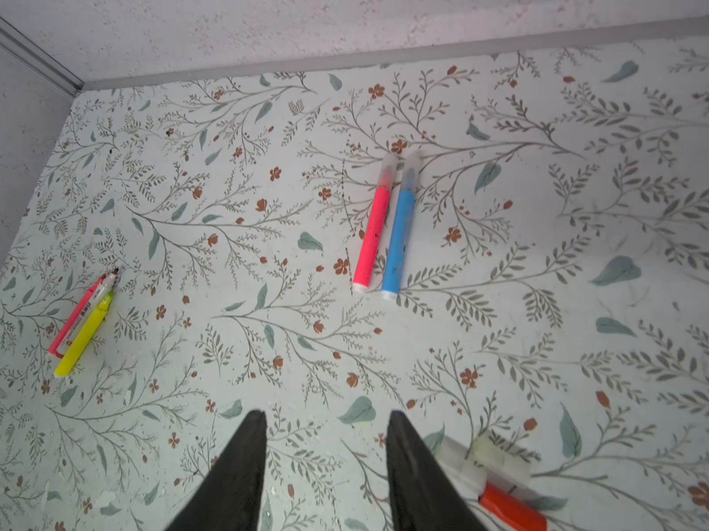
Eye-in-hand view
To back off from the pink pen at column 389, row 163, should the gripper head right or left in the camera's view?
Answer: left
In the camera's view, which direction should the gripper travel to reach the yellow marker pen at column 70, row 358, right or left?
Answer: left
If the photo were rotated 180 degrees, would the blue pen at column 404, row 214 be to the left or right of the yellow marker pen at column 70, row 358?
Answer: left
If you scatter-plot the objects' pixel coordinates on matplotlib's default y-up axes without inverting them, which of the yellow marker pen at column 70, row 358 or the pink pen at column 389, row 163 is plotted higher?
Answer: the yellow marker pen
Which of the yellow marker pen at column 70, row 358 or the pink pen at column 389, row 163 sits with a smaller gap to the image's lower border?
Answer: the yellow marker pen
